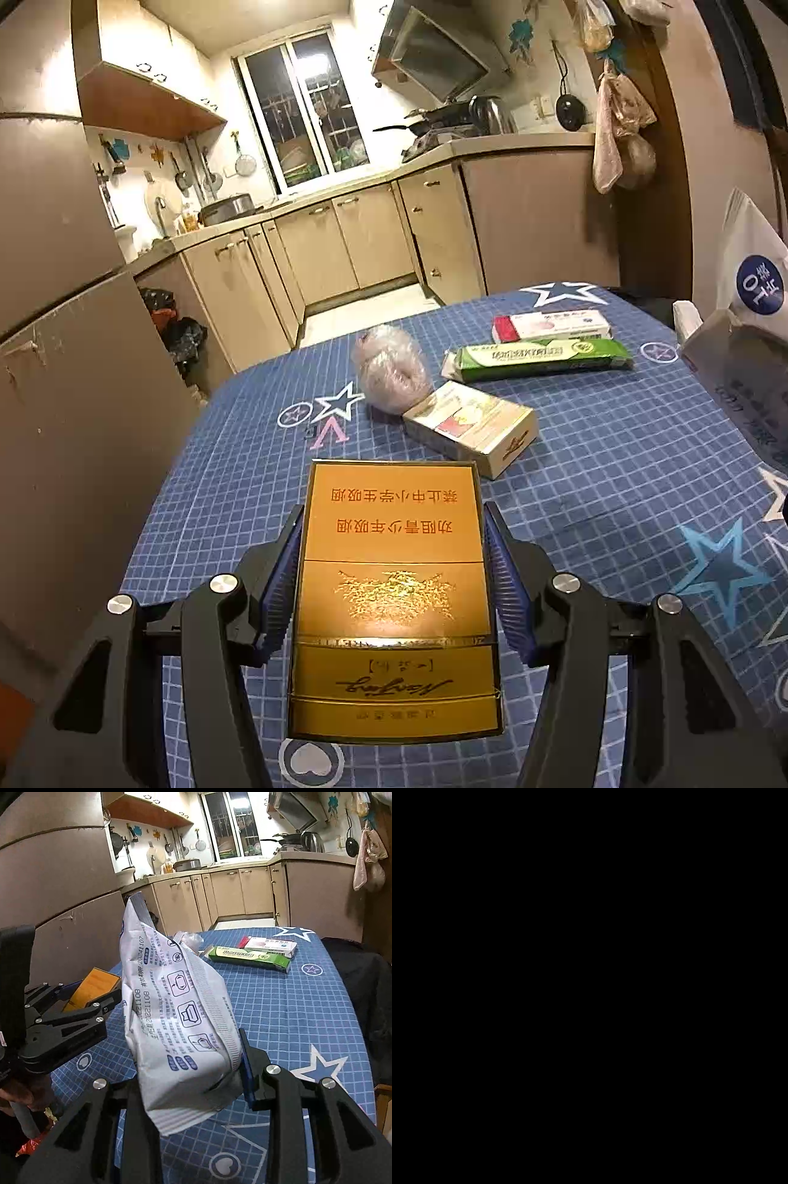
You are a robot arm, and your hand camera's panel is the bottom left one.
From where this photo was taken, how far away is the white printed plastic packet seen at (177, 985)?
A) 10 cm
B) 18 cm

A

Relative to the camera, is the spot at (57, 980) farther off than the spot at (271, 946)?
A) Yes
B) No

A

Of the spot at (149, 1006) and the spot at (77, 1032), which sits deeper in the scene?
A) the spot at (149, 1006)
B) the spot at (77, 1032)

B

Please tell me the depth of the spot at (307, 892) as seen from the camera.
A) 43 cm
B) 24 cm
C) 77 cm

C

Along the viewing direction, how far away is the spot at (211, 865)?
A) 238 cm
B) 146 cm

A

